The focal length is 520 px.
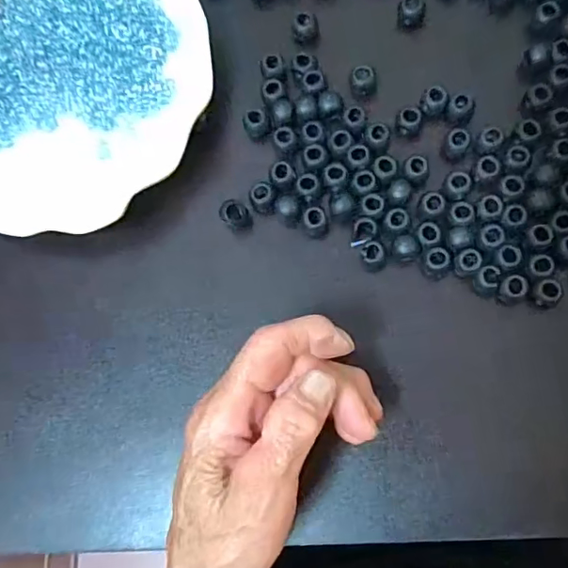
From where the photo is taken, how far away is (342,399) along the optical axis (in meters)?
0.234

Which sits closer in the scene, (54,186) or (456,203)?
(456,203)

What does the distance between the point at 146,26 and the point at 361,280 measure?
0.634ft

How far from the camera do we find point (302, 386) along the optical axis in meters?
0.220

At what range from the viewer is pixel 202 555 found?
0.209 m

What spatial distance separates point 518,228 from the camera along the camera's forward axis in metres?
0.268

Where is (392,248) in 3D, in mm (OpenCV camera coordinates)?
(60, -19, 281)

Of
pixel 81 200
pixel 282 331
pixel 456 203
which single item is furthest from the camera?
pixel 81 200

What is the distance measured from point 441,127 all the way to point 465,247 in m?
0.079

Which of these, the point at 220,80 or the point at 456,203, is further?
the point at 220,80

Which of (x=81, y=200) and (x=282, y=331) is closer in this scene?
(x=282, y=331)

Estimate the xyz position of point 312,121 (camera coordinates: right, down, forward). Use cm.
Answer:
(1.7, -9.1, 29.8)

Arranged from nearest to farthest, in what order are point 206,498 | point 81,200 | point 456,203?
point 206,498, point 456,203, point 81,200

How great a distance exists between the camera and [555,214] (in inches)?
10.53

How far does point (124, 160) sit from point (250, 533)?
215 mm

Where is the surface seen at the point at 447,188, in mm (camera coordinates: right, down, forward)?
(90, -52, 282)

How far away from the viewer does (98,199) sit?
0.987 feet

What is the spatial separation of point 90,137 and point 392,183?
0.593 ft

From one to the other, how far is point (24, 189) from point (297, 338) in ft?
0.629

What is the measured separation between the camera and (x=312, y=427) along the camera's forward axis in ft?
0.694

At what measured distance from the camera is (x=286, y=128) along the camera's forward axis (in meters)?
0.300

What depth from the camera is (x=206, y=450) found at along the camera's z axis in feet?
0.715

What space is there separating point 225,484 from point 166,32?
0.253 metres
